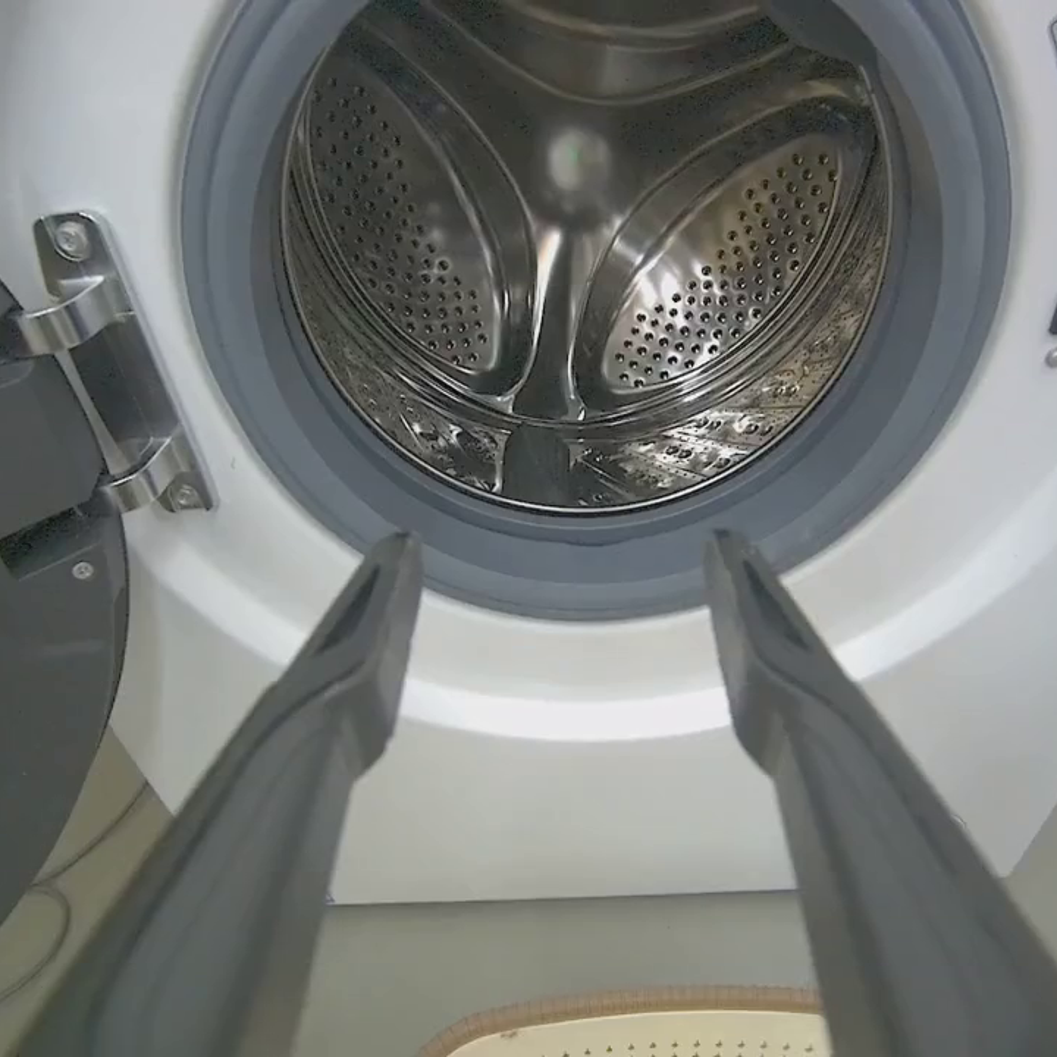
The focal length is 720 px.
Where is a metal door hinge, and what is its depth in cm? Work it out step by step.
Pixel: (90, 328)
Edge pixels: (36, 220), (149, 504)
Size in pixels = √((149 - 36)² + (504 - 220)²) = 306 px
Real size ≈ 12.1 cm
Distance from the camera = focal length · real size / size in pixels = 720 · 12.1 / 306 = 28.5 cm
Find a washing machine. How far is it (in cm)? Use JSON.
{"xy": [168, 295], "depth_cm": 30.0}
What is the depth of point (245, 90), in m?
0.25
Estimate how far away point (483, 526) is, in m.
0.45
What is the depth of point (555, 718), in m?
0.44
